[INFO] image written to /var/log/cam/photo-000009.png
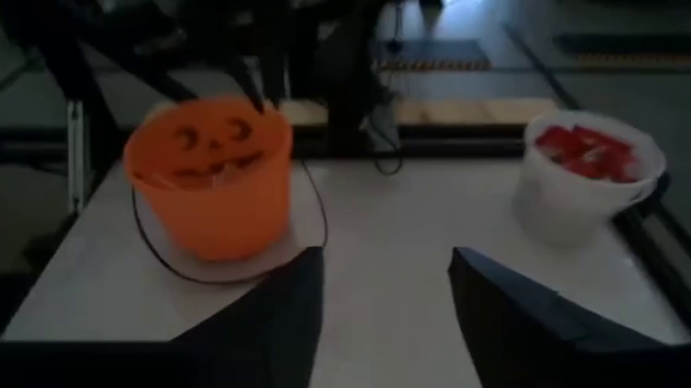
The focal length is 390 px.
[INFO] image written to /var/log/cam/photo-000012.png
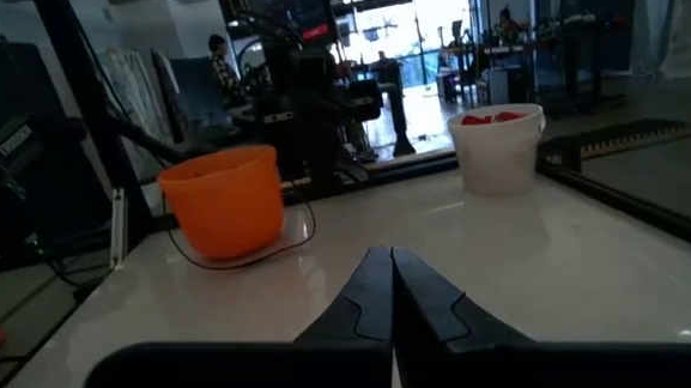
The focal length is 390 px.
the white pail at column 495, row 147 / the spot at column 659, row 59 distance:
557.4 centimeters
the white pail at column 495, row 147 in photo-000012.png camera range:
56.4 centimeters
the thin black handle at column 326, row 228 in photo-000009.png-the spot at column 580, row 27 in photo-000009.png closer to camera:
the thin black handle at column 326, row 228 in photo-000009.png
